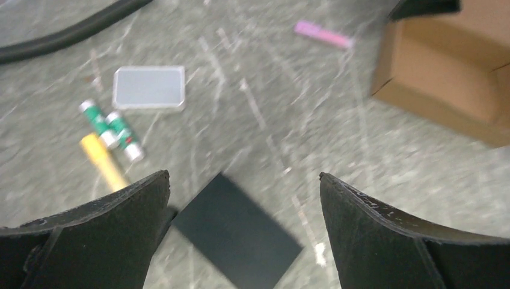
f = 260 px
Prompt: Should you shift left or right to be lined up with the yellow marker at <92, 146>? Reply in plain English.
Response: From what I can see, left.

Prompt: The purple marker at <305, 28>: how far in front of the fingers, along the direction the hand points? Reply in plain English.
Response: Roughly 407 mm ahead of the tips.

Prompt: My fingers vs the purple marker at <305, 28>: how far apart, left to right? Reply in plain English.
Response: Roughly 99 mm right.

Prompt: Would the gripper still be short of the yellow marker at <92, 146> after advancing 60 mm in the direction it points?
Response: Yes

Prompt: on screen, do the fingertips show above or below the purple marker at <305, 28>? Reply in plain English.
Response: In the picture, the fingertips are below the purple marker at <305, 28>.

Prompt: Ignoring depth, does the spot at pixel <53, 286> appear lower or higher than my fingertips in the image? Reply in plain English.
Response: The spot at pixel <53, 286> is lower in the image.

